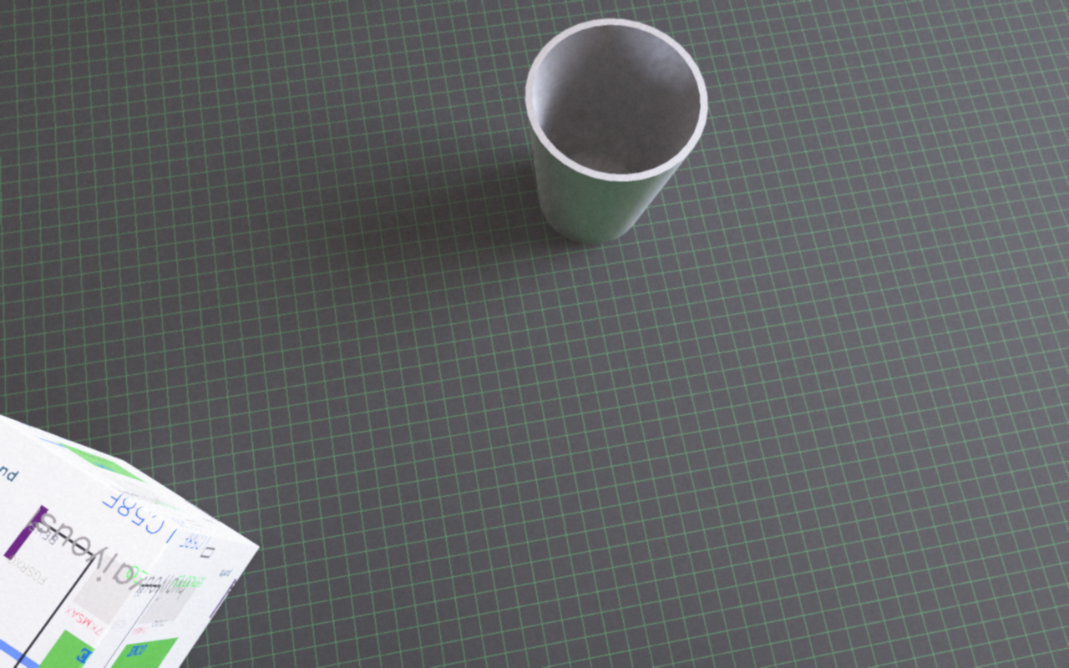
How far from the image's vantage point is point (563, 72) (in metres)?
0.403

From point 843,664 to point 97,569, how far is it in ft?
1.040

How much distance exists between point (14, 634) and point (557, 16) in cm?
39.0

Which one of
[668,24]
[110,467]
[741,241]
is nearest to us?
[110,467]

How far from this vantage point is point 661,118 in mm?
420

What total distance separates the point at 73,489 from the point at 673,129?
0.938 feet

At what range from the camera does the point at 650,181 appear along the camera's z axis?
0.373 metres

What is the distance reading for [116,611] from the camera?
0.293 meters

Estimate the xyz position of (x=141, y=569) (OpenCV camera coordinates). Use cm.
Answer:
(-13.1, 7.8, 29.7)

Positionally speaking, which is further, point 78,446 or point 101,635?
point 78,446

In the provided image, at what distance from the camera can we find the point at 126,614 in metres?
0.299

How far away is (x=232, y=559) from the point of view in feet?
1.250

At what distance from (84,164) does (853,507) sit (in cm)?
42.2

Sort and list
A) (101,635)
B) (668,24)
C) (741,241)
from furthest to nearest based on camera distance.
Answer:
(668,24)
(741,241)
(101,635)

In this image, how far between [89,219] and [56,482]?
0.193m

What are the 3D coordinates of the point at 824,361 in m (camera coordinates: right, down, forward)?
(0.146, 0.014, 0.451)

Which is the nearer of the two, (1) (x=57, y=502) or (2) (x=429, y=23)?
(1) (x=57, y=502)

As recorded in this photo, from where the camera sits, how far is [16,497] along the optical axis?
0.988 ft

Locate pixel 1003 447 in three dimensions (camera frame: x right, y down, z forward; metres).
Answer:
(0.232, 0.057, 0.443)

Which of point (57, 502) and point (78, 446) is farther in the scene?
point (78, 446)

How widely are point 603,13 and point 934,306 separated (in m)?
0.239

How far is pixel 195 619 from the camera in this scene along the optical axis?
0.379 metres

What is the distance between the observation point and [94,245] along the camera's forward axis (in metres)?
0.447
